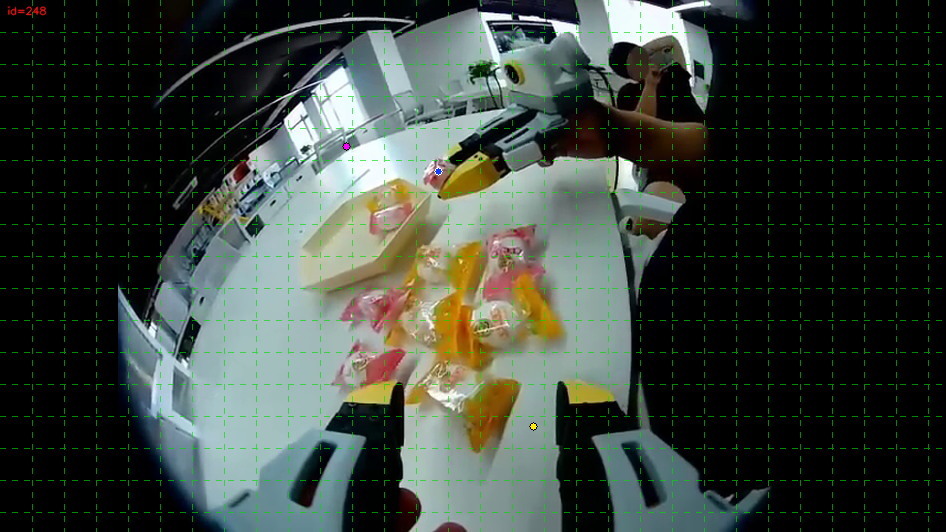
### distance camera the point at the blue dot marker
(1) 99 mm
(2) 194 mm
(2)

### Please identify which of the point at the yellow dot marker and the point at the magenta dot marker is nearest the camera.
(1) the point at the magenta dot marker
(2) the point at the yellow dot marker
(2)

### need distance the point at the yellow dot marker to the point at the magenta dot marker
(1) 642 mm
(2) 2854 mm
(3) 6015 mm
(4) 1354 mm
(2)

